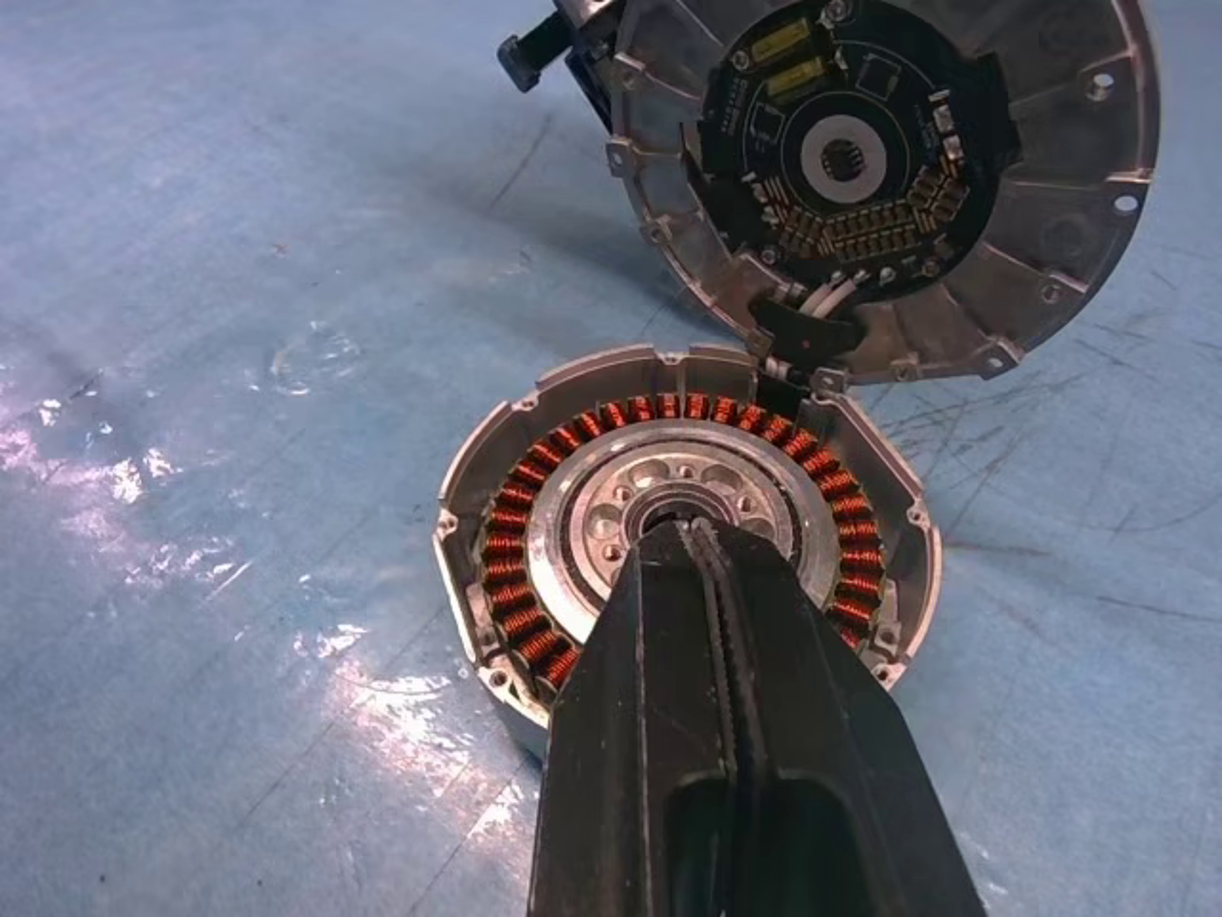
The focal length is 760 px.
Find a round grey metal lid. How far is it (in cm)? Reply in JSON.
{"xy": [715, 81], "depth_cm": 13.3}
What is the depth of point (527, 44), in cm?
20.8
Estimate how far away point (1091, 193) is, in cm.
10.9
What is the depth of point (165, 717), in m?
0.157
